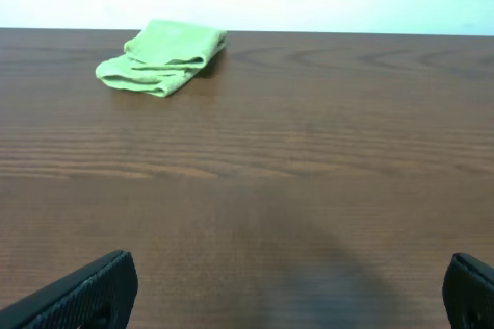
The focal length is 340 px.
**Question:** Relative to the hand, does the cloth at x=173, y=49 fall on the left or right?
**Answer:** Left

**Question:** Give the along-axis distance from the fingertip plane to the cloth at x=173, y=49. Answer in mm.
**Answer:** 396 millimetres

